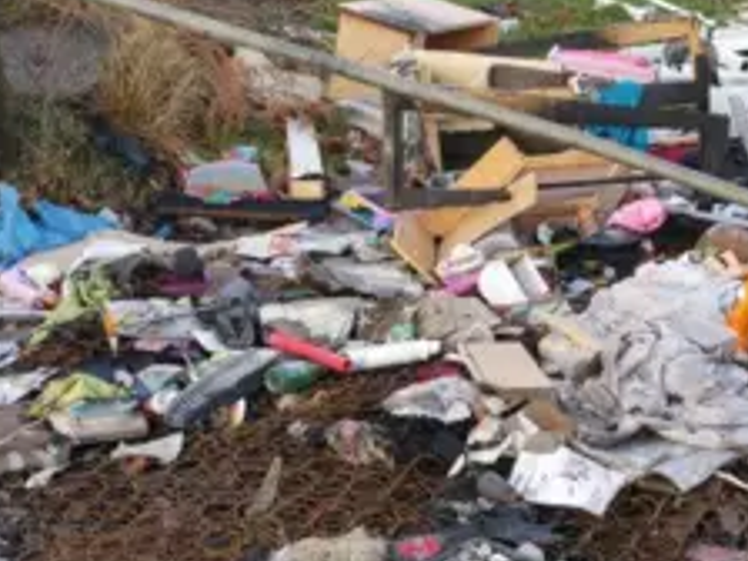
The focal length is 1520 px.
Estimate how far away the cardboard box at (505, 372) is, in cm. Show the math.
Opposite edges: (458, 348), (551, 391)
Actual size ≈ 33.8 cm
Size in pixels = √((551 − 458)² + (391 − 348)²) = 102 px
Distance from the camera = focal length × actual size / size in pixels = 1520 × 33.8 / 102 = 503.7 cm
